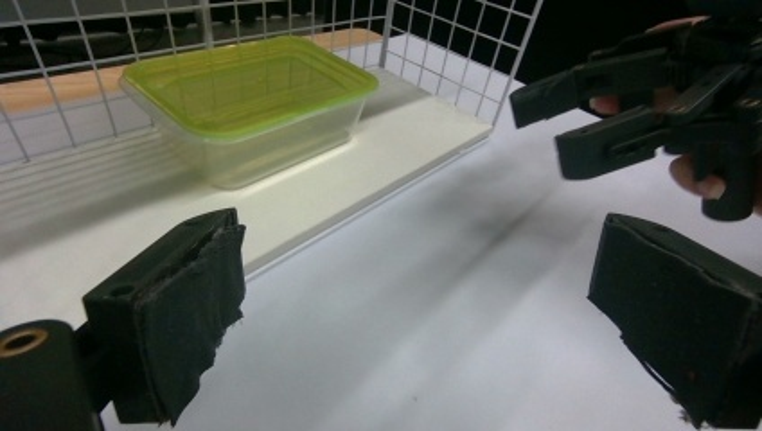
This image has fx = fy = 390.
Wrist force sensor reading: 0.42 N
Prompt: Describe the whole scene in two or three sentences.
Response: A clear plastic container with a green lid sits on a white board, with a white wire grid behind it. Two dark gripper jaws are spread apart in the foreground over a white surface. At the upper right, a hand is partly visible behind another dark gripper-like device.

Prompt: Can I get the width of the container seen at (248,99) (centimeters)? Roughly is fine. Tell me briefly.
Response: That'd be about 14 cm.

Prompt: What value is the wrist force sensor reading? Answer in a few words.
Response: 0.42 N

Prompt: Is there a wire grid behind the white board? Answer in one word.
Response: Yes

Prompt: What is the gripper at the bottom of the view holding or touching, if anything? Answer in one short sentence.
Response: The gripper is open and isn't holding anything.

